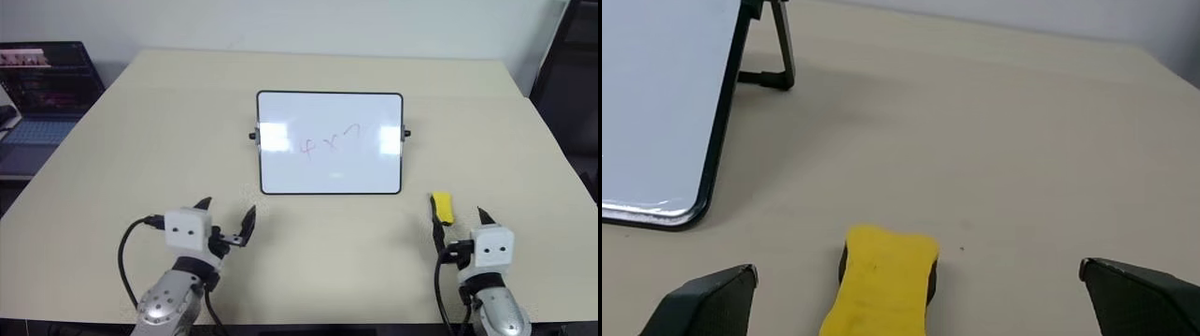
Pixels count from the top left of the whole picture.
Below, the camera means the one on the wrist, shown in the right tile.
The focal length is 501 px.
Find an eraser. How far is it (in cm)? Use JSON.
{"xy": [876, 313], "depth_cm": 17.6}
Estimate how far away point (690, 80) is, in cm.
24.4
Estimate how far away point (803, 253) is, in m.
0.225
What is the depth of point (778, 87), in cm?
35.6
